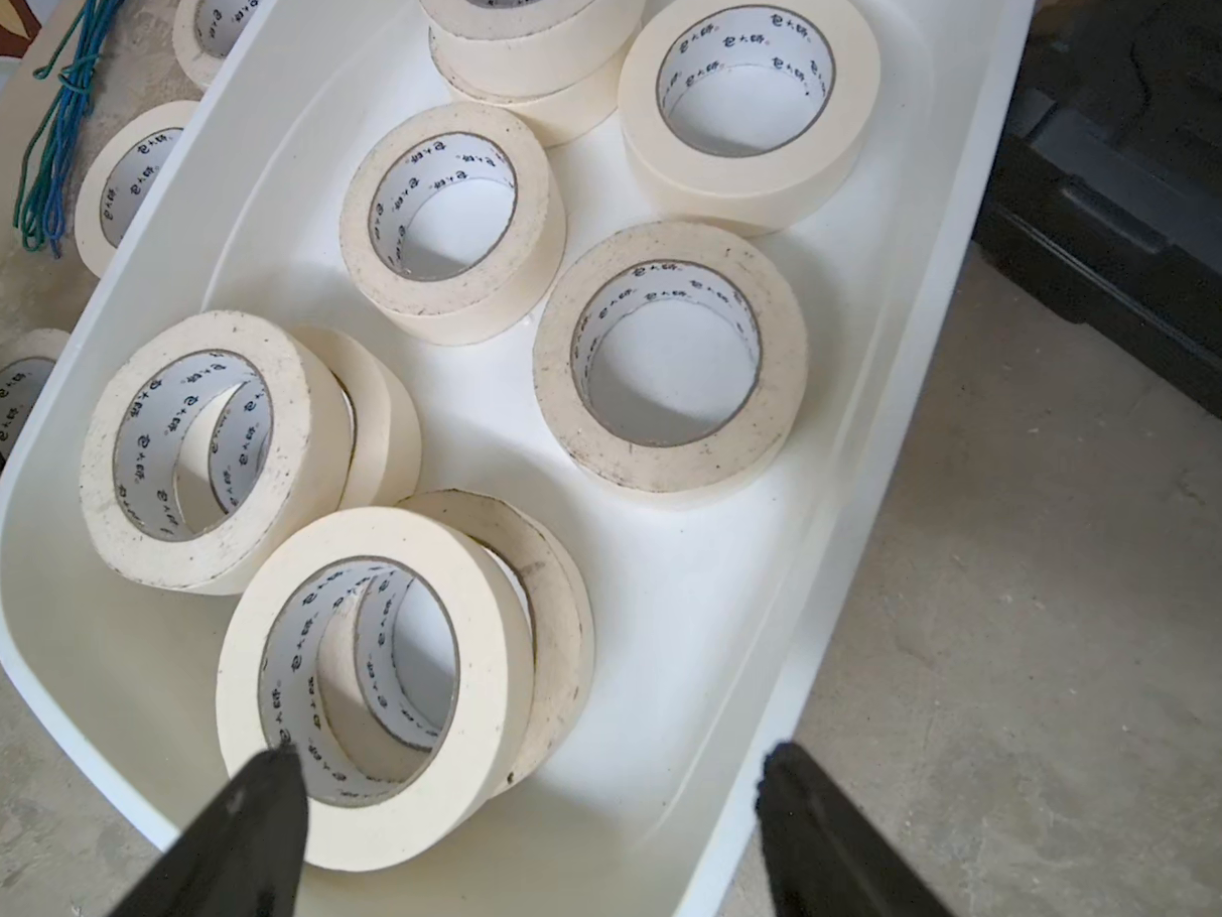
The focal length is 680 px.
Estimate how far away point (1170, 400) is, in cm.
27.3
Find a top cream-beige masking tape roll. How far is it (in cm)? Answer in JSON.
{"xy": [193, 490], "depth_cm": 33.4}
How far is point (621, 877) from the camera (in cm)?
24.7
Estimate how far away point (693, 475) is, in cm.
27.3
